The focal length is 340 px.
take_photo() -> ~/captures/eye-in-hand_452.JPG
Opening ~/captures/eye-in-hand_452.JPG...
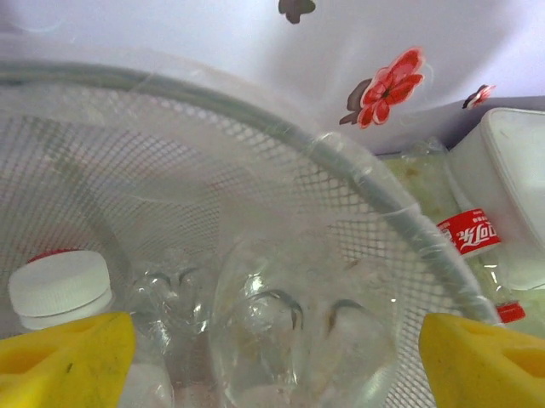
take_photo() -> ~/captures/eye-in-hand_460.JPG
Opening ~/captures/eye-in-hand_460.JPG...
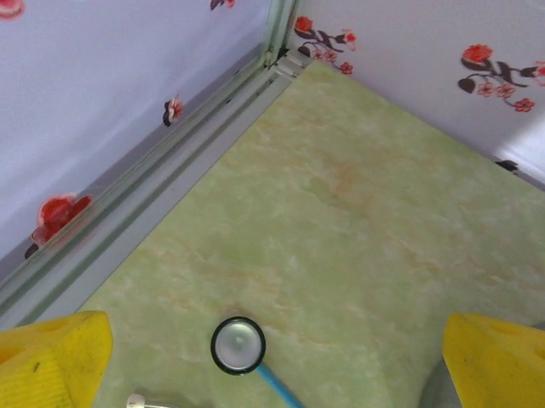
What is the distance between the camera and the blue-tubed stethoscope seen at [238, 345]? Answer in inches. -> I'd say 11.0 inches.
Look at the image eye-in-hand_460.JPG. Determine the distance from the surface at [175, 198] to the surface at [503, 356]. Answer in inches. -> Just about 12.9 inches.
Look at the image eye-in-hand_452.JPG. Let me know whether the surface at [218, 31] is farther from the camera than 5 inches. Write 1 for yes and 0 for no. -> 1
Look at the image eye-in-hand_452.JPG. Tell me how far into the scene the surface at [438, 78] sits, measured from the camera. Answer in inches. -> It's roughly 15.5 inches from the lens.
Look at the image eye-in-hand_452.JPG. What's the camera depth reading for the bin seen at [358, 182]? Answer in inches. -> About 4.3 inches from the camera.
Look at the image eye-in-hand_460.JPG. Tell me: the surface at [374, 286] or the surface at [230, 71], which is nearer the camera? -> Going with the surface at [374, 286].
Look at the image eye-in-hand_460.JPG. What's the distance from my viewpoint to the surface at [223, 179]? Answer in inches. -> That's 14.6 inches.
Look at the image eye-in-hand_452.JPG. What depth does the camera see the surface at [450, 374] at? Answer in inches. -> Estimated at 2.8 inches.
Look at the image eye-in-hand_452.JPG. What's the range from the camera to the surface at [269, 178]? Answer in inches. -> I'd estimate 4.9 inches.
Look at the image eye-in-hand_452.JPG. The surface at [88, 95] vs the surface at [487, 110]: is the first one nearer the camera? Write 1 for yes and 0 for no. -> 1
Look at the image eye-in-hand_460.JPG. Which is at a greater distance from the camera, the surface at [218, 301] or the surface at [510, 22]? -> The surface at [510, 22], it's more distant.
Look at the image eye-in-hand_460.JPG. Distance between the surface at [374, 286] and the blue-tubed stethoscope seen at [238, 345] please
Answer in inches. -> About 6.0 inches, straight-line.
